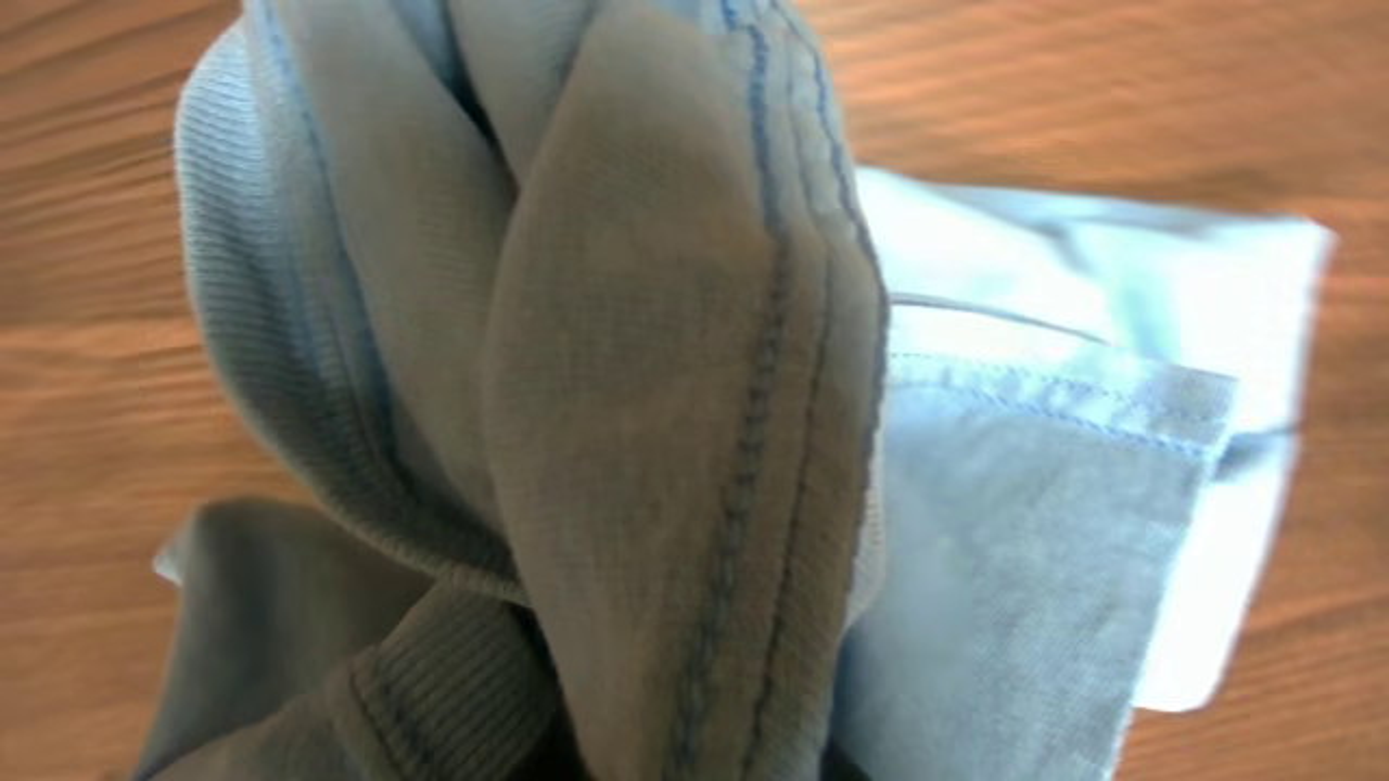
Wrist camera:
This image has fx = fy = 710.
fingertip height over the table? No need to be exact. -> The drop is 14 centimeters.
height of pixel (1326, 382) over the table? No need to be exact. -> Its height is 0 centimeters.
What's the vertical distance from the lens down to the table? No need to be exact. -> The camera is at 22 centimeters.
